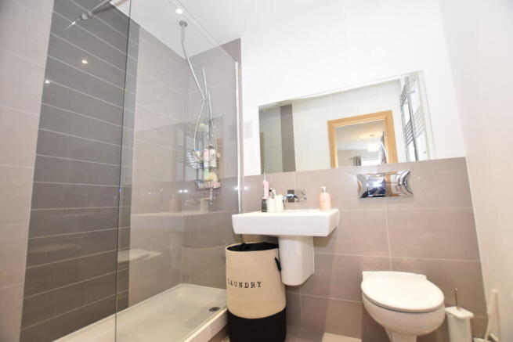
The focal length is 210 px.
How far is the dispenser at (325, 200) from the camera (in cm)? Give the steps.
Endpoints: (323, 186), (325, 210)
Physical size ~ 16.7 cm
Size in the image = sqrt((325 - 323)**2 + (210 - 186)**2) = 24 px
Depth = focal length * physical size / size in the image = 210 * 16.7 / 24 = 146.1 cm
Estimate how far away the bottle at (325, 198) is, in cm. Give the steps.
Endpoints: (324, 186), (325, 210)
Physical size ~ 16.5 cm
Size in the image = sqrt((325 - 324)**2 + (210 - 186)**2) = 24 px
Depth = focal length * physical size / size in the image = 210 * 16.5 / 24 = 144.4 cm
